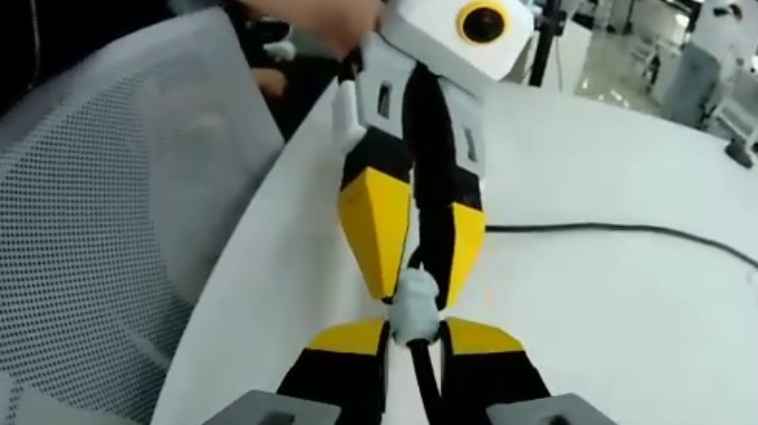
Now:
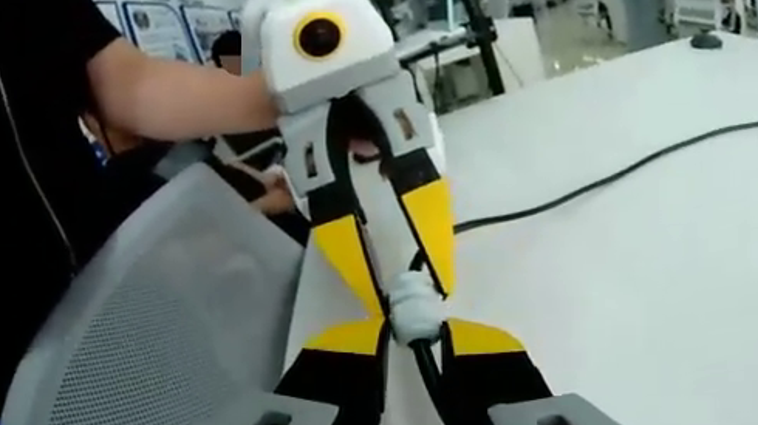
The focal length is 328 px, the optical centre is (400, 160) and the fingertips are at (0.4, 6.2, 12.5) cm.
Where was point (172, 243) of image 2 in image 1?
[151, 82]
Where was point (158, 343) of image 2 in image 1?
[96, 183]
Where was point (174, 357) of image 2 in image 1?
[107, 200]
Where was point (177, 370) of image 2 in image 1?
[106, 213]
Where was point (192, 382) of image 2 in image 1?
[119, 229]
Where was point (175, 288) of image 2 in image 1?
[134, 129]
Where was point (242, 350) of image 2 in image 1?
[179, 210]
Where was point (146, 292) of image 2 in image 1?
[102, 126]
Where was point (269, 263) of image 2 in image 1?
[242, 140]
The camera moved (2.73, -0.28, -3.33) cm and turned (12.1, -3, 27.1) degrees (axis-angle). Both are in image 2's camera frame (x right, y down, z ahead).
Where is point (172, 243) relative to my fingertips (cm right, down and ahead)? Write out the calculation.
In image 1: (151, 82)
Lens distortion: too large to triangulate
Depth: about 24.8 cm
Right of the camera: about -21.5 cm
Down from the camera: about 7.8 cm
From the fingertips = (right, down, depth) - fingertips = (-21.5, 7.8, 24.8) - (0.4, 6.2, 12.5) = (-21.9, 1.6, 12.3) cm
Between the fingers? no
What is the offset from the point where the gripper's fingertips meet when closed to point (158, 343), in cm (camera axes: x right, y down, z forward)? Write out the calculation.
In image 1: (96, 183)
Lens distortion: too large to triangulate
Depth: about 17.3 cm
Right of the camera: about -18.9 cm
Down from the camera: about 14.3 cm
From the fingertips = (right, down, depth) - fingertips = (-18.9, 14.3, 17.3) - (0.4, 6.2, 12.5) = (-19.3, 8.1, 4.8) cm
Between the fingers? no
